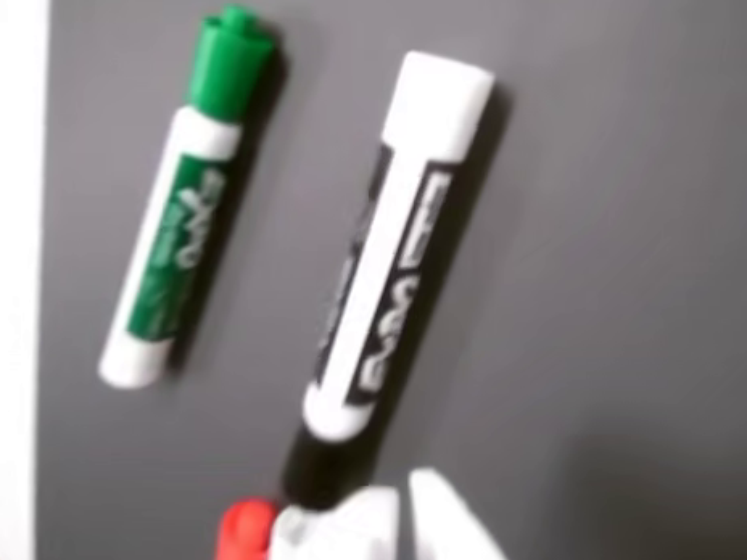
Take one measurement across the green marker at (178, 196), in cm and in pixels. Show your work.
Actual size ≈ 1.8 cm
Edge pixels: (154, 189), (215, 208)
Size in pixels = √((215 - 154)² + (208 - 189)²) = 64 px
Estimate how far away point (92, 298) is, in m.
0.216
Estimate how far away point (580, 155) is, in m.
0.115
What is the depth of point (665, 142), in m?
0.107
